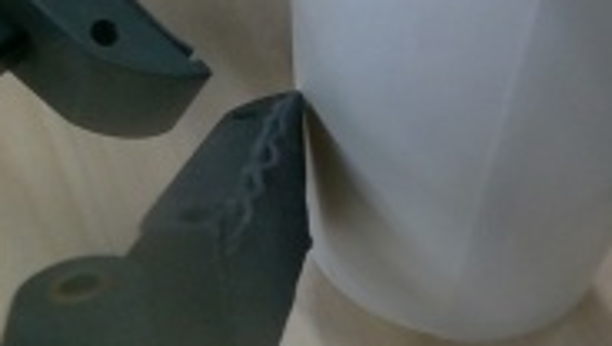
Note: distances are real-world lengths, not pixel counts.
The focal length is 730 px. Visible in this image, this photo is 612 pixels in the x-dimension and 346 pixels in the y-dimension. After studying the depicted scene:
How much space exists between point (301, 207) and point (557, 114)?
0.035m

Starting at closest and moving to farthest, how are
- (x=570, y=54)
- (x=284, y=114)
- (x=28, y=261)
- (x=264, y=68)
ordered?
(x=570, y=54) → (x=284, y=114) → (x=28, y=261) → (x=264, y=68)

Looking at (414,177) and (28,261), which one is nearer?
(414,177)

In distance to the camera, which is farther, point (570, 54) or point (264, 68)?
point (264, 68)

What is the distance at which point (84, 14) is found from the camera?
85mm

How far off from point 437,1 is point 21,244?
0.376ft

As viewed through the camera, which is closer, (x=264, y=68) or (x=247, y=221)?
(x=247, y=221)

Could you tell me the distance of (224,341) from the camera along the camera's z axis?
71mm

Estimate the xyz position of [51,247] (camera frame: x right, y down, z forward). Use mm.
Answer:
(-48, 14, 152)

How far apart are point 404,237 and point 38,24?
1.92 inches

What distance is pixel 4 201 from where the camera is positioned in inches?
6.27

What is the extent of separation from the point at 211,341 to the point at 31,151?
109mm

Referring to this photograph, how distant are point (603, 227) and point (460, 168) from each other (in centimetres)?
2.5

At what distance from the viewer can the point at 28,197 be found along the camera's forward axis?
159 millimetres

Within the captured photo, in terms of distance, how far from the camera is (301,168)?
0.089 metres

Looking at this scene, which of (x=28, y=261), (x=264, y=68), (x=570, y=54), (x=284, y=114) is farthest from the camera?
(x=264, y=68)

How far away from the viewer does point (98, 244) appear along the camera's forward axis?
5.95 inches

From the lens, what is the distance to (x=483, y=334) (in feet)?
0.361

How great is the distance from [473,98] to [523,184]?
0.014 meters

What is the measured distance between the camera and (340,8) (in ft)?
0.237

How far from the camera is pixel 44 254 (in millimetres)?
151

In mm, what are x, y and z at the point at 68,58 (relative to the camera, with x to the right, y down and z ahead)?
(-27, -13, 88)

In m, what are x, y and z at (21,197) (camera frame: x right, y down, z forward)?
(-0.056, 0.004, 0.159)
